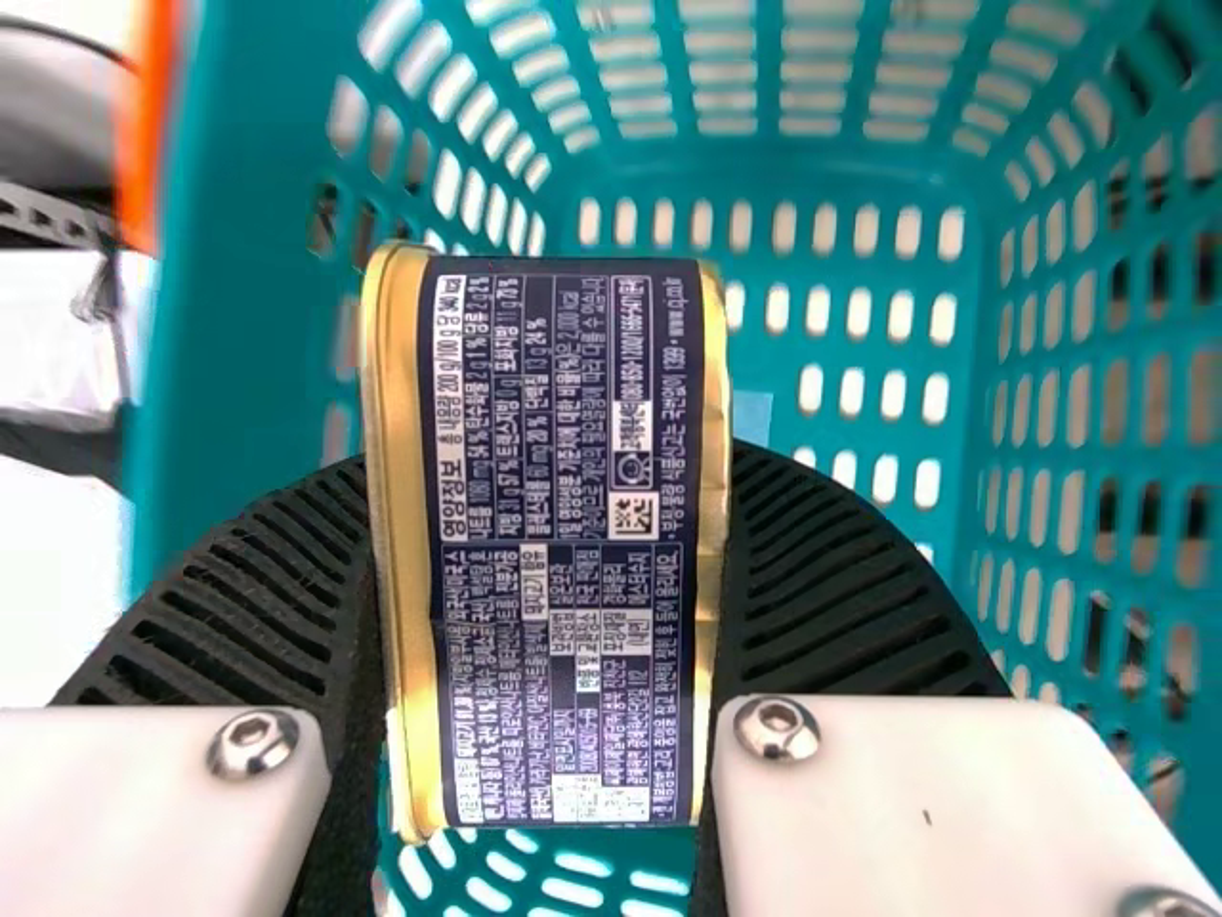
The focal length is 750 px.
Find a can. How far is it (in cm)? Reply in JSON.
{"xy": [545, 396], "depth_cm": 10.0}
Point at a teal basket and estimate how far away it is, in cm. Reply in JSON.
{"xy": [951, 201], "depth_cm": 32.2}
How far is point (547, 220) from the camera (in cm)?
34.2
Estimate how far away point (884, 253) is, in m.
0.330
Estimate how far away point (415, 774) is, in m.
0.108
